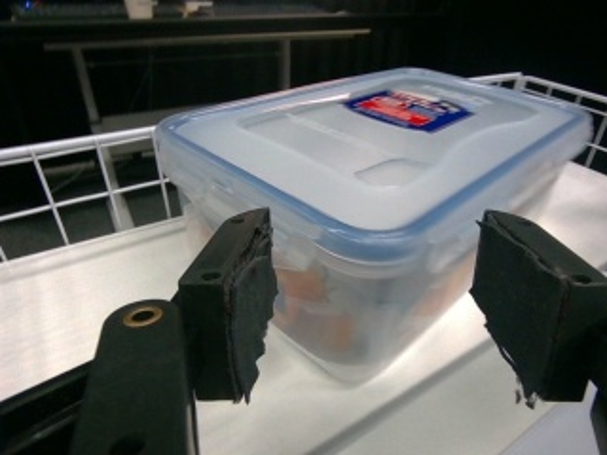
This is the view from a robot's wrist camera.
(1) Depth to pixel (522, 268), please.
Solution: 3.2 inches.
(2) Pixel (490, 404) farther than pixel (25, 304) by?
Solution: 5.6 inches.
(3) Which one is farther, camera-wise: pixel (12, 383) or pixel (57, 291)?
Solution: Pixel (57, 291).
